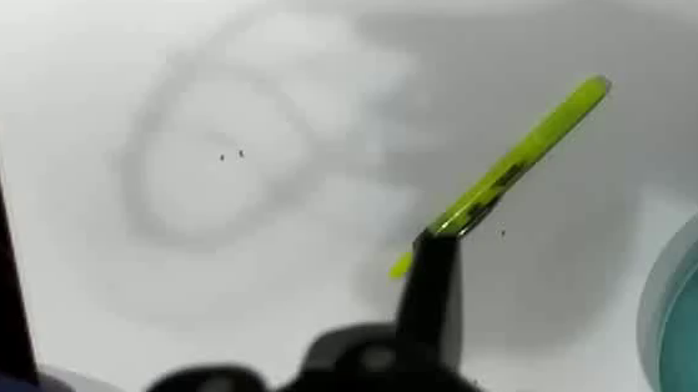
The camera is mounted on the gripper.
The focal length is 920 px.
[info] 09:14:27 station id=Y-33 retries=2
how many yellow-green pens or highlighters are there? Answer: there is one.
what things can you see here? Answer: a yellow-green highlighter or pen, a black gripper, a white surface, part of a round teal object
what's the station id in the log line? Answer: the station id is Y-33.
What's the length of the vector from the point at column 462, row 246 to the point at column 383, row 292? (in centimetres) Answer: 5 cm
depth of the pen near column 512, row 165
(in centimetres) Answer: 49 cm
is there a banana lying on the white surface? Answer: no, there's no banana in view.
